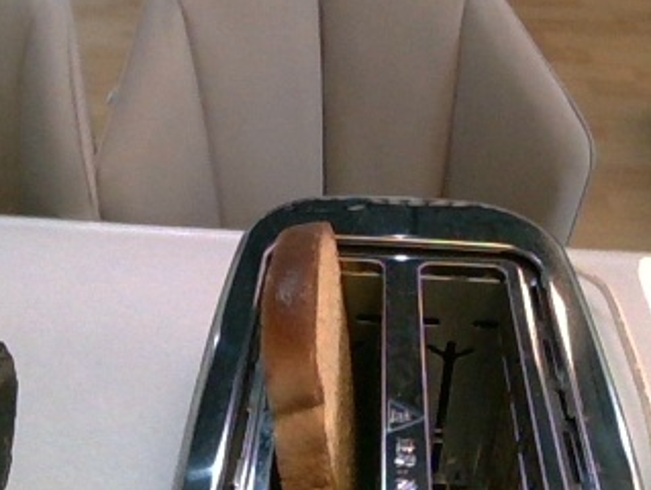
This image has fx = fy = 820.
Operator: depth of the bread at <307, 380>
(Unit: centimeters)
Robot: About 25.6 cm.
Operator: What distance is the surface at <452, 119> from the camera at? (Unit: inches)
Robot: It's about 34.5 in away.
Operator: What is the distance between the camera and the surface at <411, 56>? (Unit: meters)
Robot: It's about 0.852 m away.
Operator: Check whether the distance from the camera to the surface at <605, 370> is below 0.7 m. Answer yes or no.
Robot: Yes.
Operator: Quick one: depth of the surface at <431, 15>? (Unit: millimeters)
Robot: The camera is 840 mm from the surface at <431, 15>.
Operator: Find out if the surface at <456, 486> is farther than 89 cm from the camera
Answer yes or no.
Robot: No.
